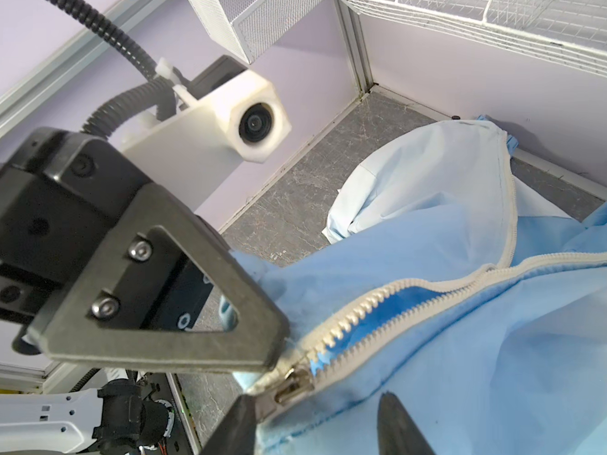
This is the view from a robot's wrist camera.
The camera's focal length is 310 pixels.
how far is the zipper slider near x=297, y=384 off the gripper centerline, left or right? 0.4 cm left
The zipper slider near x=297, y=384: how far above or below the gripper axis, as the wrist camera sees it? 0.6 cm up
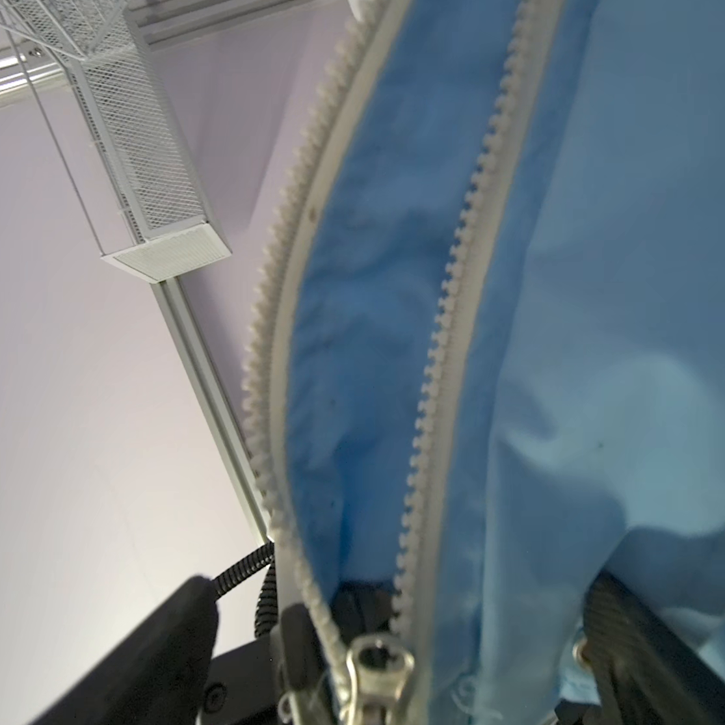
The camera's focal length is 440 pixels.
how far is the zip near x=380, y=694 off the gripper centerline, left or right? 0.3 cm left
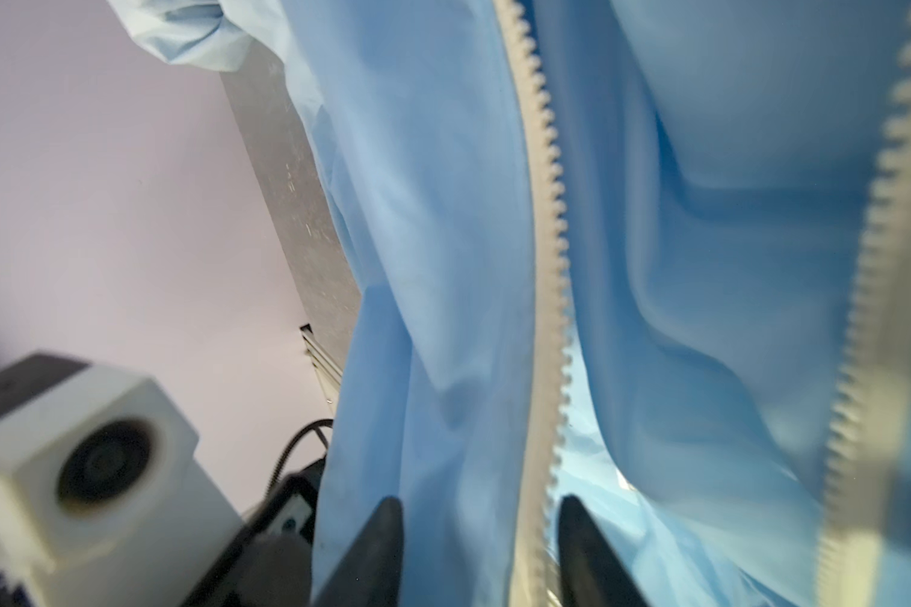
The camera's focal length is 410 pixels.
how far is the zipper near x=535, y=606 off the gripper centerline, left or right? 1.1 cm right
